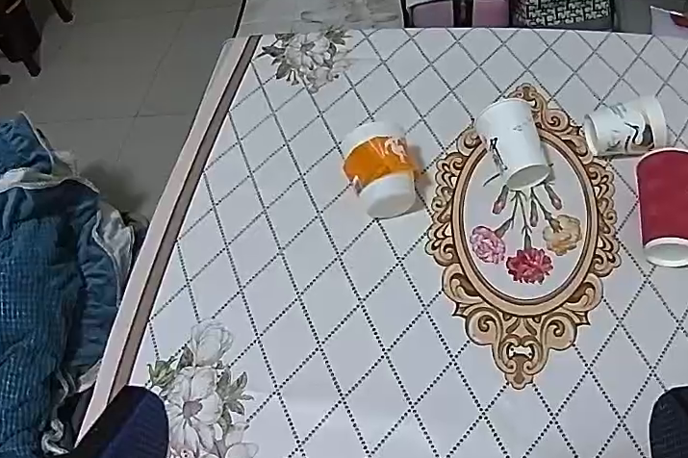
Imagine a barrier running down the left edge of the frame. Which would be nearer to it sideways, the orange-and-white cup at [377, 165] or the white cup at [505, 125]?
the orange-and-white cup
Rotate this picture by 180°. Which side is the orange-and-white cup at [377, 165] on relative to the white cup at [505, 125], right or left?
right
